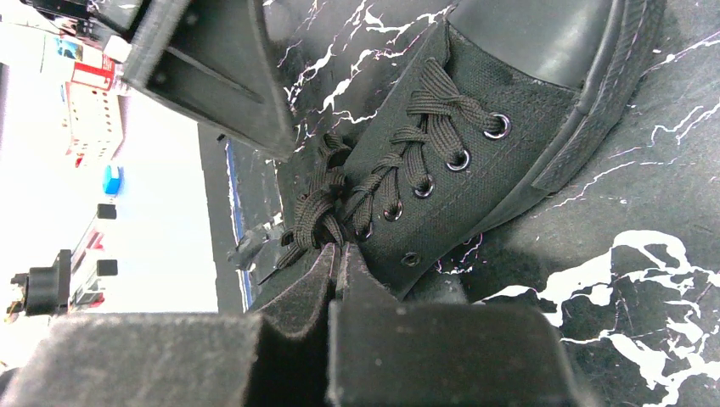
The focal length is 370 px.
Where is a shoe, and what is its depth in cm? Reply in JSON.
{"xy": [498, 114], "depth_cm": 12.5}
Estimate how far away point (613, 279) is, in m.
0.135
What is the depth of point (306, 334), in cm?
5.6
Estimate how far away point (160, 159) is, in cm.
51.4
